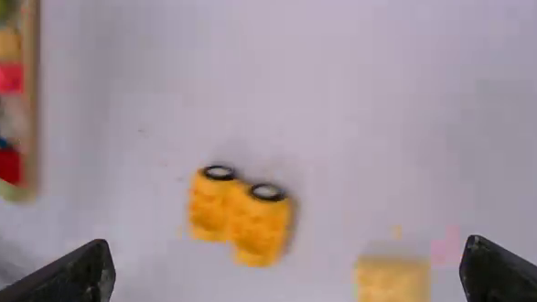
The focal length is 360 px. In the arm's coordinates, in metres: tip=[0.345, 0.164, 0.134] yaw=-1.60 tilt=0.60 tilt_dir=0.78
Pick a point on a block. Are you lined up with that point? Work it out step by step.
Block: at (392, 285)
Going straight down, the gripper lands at: (398, 165)
Offset right in the picture ~ -0.002 m
Offset up in the picture ~ -0.086 m
Picture right, in the arm's axes = (cos(yaw), sin(yaw)) = (cos(-1.60), sin(-1.60)) = (-0.029, -1.000)
Picture up, in the arm's axes = (-sin(yaw), cos(yaw)) = (1.000, -0.029)
Move = offset right * picture right + offset up * picture up = -0.002 * (-0.029, -1.000) + (-0.086) * (1.000, -0.029) = (-0.086, 0.004) m
Goal = tip + move = (0.345, 0.164) + (-0.086, 0.004) = (0.259, 0.168) m
Length of the move = sqrt((-0.086)**2 + 0.004**2) = 0.086 m
Lined up (within 0.02 m)? 0.086 >= 0.02, so no
